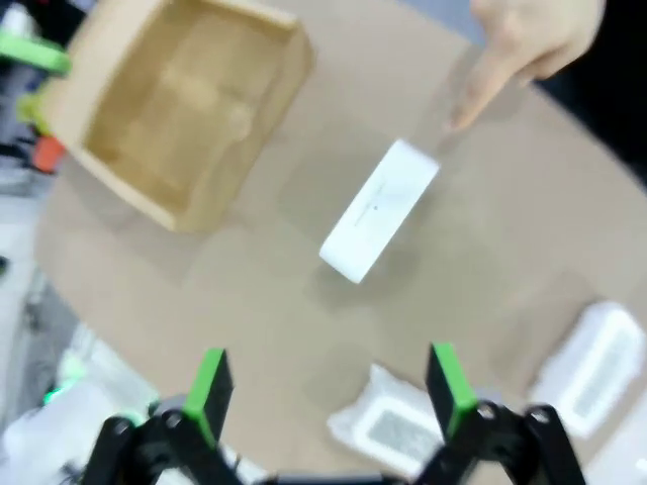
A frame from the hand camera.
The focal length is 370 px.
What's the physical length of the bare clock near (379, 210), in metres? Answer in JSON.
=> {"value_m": 0.133}
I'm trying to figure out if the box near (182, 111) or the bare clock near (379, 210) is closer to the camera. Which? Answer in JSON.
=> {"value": "bare clock"}
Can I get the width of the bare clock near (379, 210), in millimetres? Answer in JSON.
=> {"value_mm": 48}
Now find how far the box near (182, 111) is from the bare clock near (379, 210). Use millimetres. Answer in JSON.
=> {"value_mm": 287}
